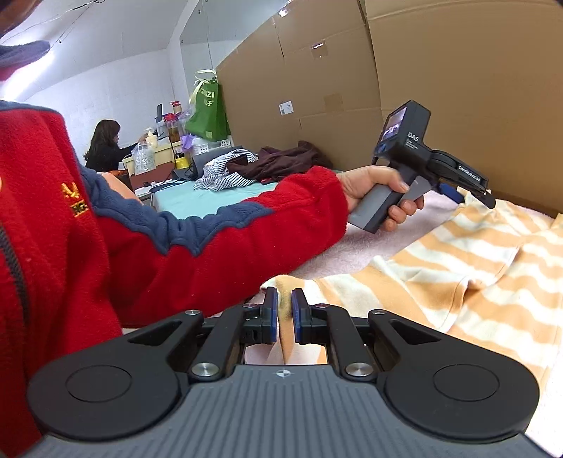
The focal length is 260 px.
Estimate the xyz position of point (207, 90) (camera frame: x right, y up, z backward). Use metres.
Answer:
(-0.377, 0.702, -1.103)

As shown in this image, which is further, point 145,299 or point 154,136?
point 154,136

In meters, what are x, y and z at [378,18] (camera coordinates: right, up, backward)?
(0.185, 0.435, -0.371)

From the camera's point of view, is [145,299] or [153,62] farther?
[153,62]

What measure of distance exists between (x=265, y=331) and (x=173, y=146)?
140.4 centimetres

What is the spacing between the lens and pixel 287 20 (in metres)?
0.579

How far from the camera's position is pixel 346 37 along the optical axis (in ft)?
1.550

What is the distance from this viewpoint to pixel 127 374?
5.0 centimetres

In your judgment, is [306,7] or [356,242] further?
[306,7]

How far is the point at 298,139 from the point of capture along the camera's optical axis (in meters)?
0.784

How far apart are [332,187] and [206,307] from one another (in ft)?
0.563

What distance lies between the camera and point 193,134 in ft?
4.128

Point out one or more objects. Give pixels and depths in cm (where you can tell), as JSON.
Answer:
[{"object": "red fleece sleeve", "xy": [218, 243], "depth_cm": 23.5}, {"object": "orange-and-cream striped garment", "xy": [468, 261]}]

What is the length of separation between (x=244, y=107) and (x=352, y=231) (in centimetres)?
88.7

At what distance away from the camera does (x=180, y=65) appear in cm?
164.6

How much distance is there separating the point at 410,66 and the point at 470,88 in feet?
0.406

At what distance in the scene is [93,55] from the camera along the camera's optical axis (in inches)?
56.48

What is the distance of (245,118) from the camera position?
1.009 m
